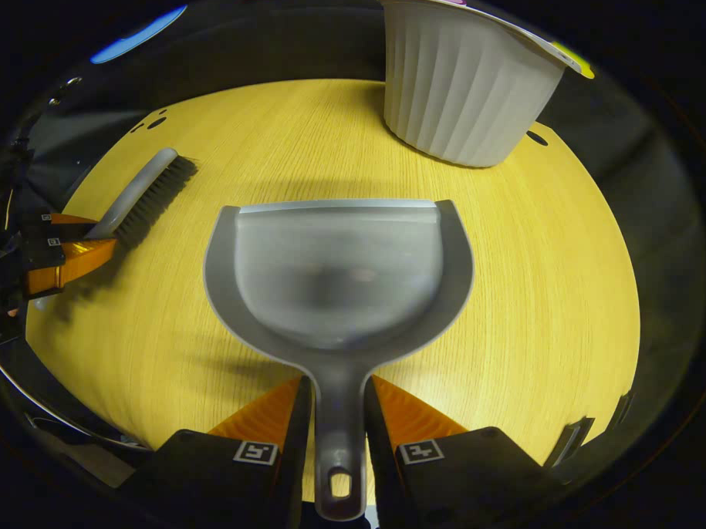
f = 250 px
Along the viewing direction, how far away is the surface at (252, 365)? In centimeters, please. 16.4
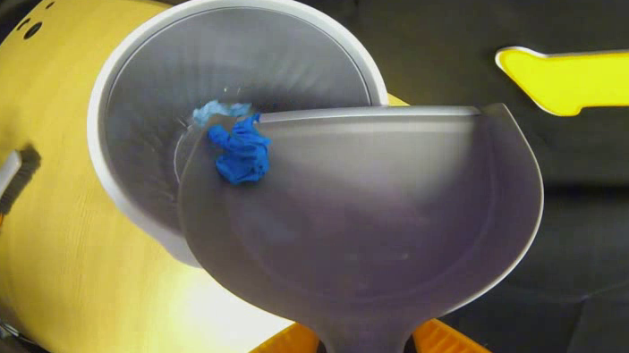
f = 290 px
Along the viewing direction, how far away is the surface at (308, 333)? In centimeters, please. 11.1
